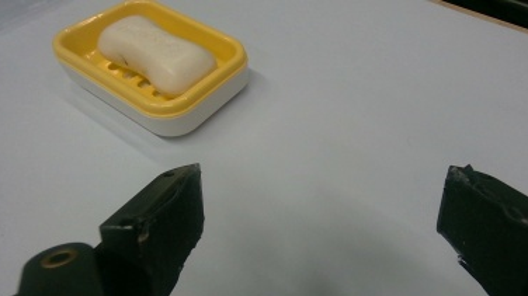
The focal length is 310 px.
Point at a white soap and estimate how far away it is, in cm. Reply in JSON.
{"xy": [172, 61], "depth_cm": 21.1}
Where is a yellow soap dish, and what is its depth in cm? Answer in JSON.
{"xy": [169, 115], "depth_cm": 19.6}
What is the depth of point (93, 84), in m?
0.215
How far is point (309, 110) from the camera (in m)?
0.251
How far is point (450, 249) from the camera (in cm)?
19.0
